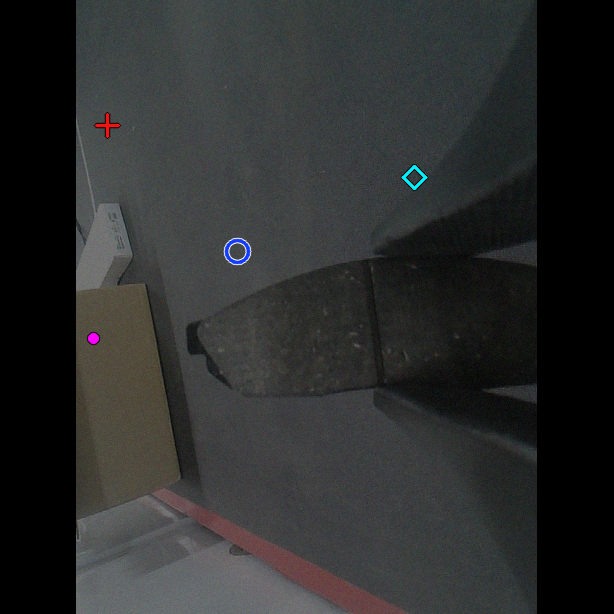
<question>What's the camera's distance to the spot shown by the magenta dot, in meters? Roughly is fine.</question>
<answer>~1.00 metres</answer>
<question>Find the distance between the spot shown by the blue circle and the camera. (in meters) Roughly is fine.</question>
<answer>~0.68 metres</answer>
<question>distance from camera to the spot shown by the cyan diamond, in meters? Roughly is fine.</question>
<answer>~0.40 metres</answer>
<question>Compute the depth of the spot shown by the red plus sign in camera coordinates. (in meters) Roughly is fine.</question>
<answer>~1.13 metres</answer>
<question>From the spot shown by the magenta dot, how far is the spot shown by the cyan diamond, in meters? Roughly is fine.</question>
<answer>~0.81 metres</answer>
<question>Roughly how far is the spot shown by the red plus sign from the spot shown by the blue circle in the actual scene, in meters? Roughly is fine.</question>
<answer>~0.67 metres</answer>
